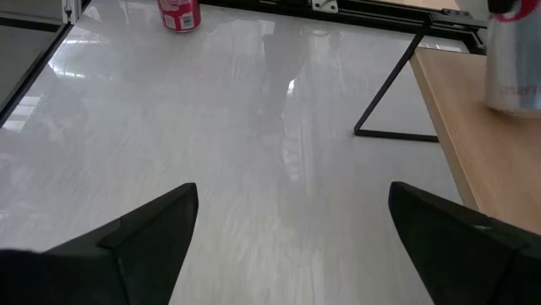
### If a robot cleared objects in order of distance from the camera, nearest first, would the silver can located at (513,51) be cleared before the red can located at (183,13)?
yes

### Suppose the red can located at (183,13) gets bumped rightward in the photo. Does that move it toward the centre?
yes

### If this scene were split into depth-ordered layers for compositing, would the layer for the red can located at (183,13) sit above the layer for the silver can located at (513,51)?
no

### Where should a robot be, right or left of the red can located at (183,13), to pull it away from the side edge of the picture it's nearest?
right

